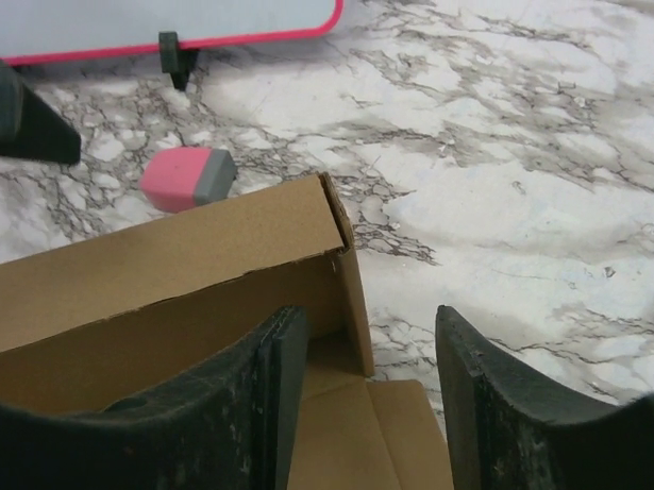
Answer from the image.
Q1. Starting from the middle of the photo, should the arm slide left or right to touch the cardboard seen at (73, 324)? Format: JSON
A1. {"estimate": "left"}

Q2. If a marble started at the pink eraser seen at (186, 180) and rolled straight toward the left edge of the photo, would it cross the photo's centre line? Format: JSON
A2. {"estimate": "no"}

